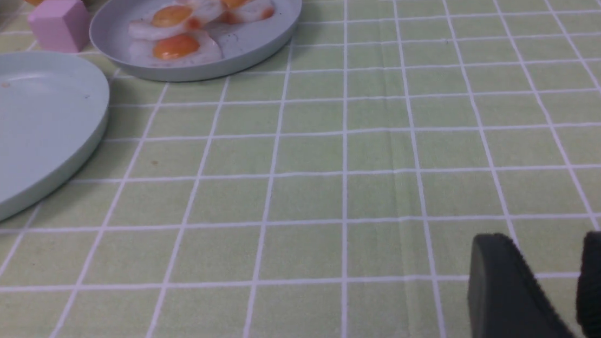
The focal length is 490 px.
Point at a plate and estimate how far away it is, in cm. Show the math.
Location: (254, 39)
Edges: (92, 41), (301, 6)
Apparent span = √((301 − 92)² + (41 − 6)²) = 212 px
Actual span ≈ 18.2 cm
Depth = focal length × actual span / apparent span = 490 × 18.2 / 212 = 42.1 cm
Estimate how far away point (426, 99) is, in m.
0.370
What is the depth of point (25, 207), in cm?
30.2
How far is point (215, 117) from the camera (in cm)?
36.5
